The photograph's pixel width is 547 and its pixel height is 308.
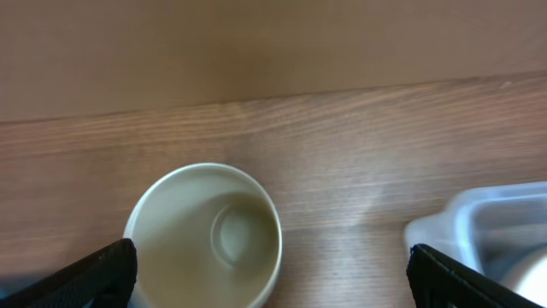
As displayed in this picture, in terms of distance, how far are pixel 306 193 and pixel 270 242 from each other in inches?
2.74

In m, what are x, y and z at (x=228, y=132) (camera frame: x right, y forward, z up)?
(-0.059, 0.356, 0.029)

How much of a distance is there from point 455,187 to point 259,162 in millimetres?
230

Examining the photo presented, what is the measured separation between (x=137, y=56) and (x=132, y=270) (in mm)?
209

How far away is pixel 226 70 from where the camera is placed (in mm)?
278

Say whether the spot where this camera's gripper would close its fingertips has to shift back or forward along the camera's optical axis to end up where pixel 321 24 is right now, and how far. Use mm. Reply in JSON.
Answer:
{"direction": "forward", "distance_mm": 124}

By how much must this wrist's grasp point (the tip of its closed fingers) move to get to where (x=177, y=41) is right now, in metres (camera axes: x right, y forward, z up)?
(-0.079, 0.131, 0.127)

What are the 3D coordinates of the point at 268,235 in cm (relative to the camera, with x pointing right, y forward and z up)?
(-0.7, 31.8, -9.2)

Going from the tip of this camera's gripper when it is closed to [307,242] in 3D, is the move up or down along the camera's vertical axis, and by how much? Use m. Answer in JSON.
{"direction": "down", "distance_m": 0.065}

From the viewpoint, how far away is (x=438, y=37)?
0.812 feet

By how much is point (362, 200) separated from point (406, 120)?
0.115 metres

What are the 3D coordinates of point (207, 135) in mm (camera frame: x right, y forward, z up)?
(-87, 357, 25)

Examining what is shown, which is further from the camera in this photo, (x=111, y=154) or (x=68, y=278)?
(x=111, y=154)

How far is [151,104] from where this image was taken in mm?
348

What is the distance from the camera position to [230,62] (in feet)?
0.865

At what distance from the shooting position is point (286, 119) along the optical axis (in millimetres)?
354

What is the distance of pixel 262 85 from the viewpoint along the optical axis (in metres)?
0.320

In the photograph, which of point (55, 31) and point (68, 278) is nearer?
point (68, 278)

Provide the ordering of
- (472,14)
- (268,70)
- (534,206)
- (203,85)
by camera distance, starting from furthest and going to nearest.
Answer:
(203,85)
(268,70)
(472,14)
(534,206)

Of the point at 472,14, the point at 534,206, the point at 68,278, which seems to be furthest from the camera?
the point at 472,14

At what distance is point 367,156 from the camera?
0.334m

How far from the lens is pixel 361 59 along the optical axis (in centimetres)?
27.6

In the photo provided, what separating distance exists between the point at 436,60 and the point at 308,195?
0.200 metres

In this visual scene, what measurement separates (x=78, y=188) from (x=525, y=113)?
56.3 centimetres

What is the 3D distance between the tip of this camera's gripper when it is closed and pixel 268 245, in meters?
0.231

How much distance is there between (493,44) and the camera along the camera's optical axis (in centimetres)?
26.8

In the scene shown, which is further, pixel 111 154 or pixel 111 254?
pixel 111 154
